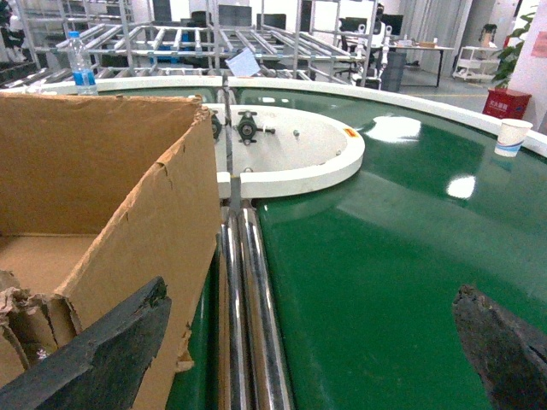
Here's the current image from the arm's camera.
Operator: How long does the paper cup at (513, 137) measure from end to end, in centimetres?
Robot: 10 centimetres
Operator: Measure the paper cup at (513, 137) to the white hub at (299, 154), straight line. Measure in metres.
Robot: 0.58 metres
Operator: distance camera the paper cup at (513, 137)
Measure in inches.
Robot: 35 inches
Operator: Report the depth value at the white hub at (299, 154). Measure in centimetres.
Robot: 106 centimetres
